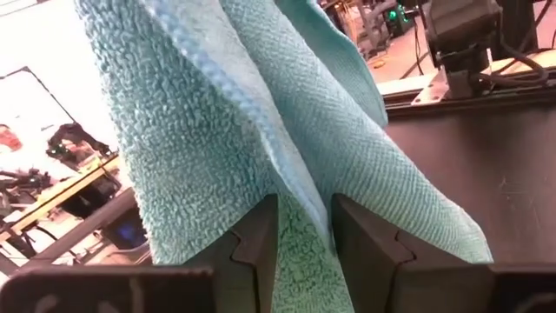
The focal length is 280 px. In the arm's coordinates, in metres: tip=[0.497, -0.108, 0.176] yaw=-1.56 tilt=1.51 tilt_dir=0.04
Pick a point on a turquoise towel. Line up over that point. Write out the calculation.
Turquoise towel: at (232, 147)
Where the gripper would land: (306, 208)
Offset right in the image ≈ -0.016 m
Offset up in the image ≈ 0.007 m
Image right, in the arm's axes = (cos(yaw), sin(yaw)) = (cos(-1.56), sin(-1.56)) = (0.011, -1.000)
Image up, in the arm's axes = (-sin(yaw), cos(yaw)) = (1.000, 0.011)
Move = offset right × image right + offset up × image up = -0.016 × (0.011, -1.000) + 0.007 × (1.000, 0.011) = (0.007, 0.016) m
Goal = tip + move = (0.497, -0.108) + (0.007, 0.016) = (0.504, -0.092) m
Length of the move = √(0.007² + 0.016²) = 0.017 m
Lined up before moving (within 0.02 m)? 0.017 < 0.02, so yes
